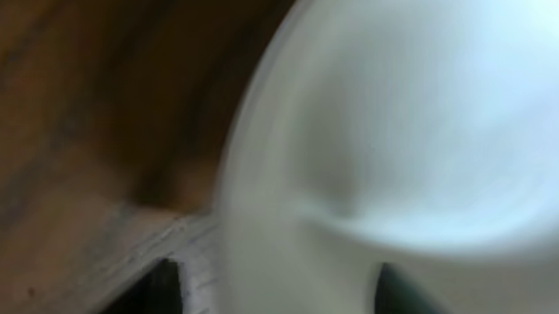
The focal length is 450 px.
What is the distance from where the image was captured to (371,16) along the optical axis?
3.74 inches

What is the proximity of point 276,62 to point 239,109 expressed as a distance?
0.01 metres

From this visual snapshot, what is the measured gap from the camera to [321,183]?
0.10m

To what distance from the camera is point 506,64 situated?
9.9cm

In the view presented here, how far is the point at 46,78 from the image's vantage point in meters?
0.10

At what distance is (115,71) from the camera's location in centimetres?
10.3

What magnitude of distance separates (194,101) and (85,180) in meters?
0.03

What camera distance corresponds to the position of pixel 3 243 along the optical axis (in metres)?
0.11

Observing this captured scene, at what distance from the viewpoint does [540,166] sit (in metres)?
0.11

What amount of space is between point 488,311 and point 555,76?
59mm

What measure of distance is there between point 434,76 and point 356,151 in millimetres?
24

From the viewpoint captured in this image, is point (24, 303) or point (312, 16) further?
point (24, 303)

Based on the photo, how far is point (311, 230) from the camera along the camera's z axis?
107mm

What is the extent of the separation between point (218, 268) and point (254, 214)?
17 mm

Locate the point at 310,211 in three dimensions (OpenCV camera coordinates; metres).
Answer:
(0.007, 0.012, 0.106)

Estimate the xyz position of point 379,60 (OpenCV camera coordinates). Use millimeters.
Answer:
(22, -21, 98)

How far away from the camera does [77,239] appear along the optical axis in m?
0.11

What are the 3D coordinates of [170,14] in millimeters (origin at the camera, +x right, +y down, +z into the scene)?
(-25, -32, 100)

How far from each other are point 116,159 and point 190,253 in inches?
1.14
